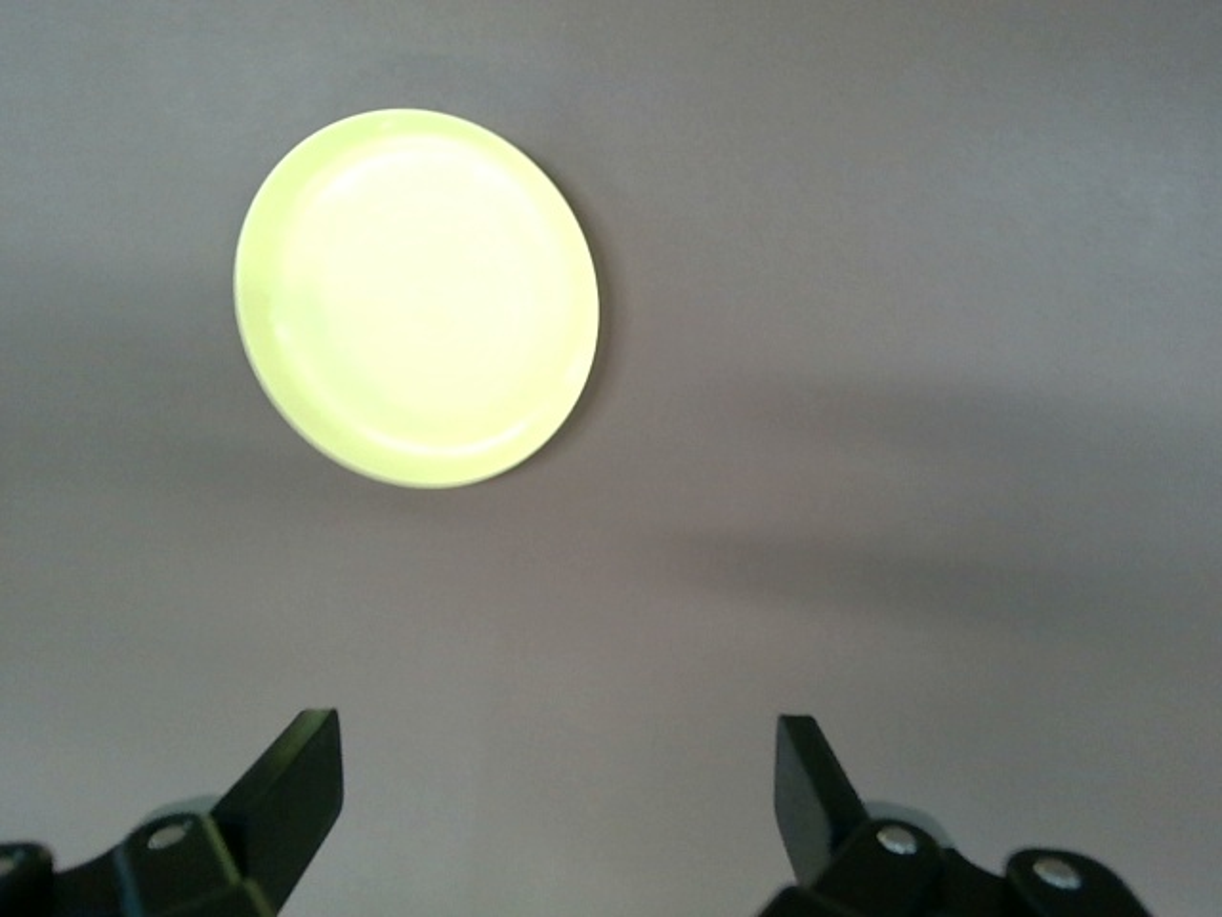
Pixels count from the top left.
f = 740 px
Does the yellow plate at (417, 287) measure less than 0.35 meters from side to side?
yes

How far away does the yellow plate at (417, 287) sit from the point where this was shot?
The camera is 37.9 centimeters from the yellow plate at (417, 287).

